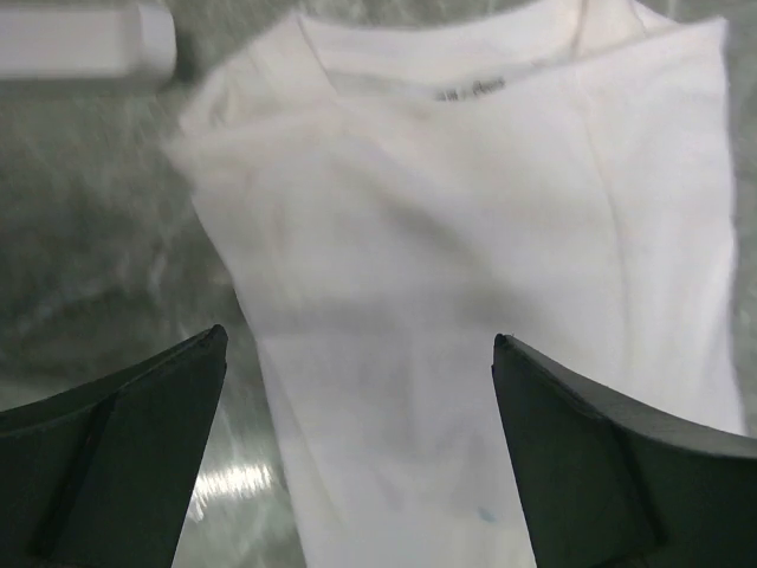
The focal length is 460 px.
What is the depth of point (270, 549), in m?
0.235
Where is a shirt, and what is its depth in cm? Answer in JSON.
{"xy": [473, 226], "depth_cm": 24.3}
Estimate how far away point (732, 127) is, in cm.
26.0
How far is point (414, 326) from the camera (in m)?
0.241
